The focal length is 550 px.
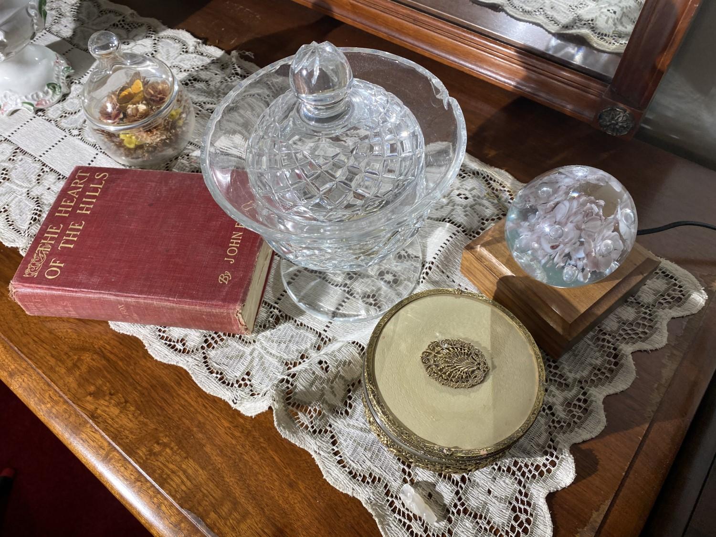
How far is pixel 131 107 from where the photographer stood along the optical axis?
54 cm

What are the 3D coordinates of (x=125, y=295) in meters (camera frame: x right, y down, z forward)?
(-0.19, 0.02, 0.45)

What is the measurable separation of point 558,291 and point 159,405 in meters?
0.34

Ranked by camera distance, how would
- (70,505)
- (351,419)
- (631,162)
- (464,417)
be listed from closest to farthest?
(464,417) → (351,419) → (631,162) → (70,505)

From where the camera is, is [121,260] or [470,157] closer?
[121,260]

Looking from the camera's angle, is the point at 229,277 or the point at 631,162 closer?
the point at 229,277

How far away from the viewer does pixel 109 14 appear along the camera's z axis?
2.43 ft

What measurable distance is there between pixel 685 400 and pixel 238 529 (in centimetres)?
37

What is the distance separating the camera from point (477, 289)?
0.50 meters

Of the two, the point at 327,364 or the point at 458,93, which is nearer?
the point at 327,364

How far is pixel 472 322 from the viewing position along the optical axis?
0.41m

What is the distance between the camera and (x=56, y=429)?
17.9 inches

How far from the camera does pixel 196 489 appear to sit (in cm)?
42

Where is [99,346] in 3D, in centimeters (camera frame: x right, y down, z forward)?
(-23, 7, 49)

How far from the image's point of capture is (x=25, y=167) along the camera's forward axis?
0.60m

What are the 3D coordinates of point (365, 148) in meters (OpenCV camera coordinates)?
(0.01, -0.09, 0.42)

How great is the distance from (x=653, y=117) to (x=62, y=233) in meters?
0.62

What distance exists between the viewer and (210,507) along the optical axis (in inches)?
16.3

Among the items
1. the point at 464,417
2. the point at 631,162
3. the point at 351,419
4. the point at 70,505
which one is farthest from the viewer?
the point at 70,505

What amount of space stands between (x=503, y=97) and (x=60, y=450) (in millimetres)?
821

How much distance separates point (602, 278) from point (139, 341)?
397 mm

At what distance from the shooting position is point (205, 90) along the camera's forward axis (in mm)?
648

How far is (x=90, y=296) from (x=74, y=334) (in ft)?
0.22
